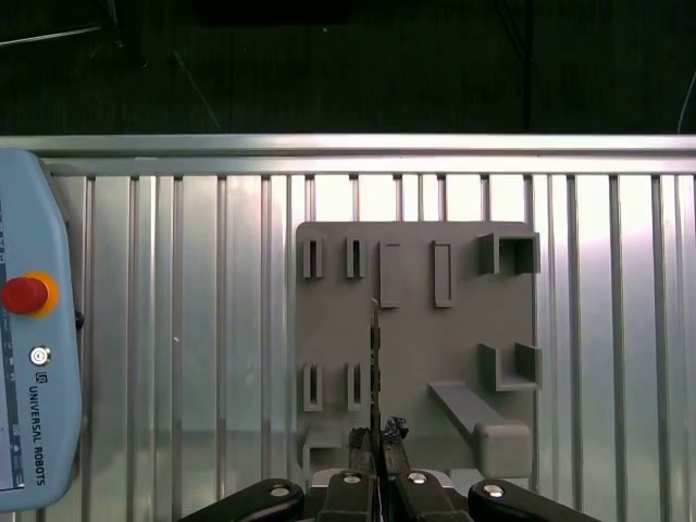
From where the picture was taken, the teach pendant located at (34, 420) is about 34.1 centimetres away.
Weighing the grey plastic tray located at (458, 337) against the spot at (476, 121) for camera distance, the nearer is the grey plastic tray located at (458, 337).
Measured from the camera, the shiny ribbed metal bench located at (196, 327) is 37.9 centimetres away.
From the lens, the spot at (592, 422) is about 38.1 centimetres away.
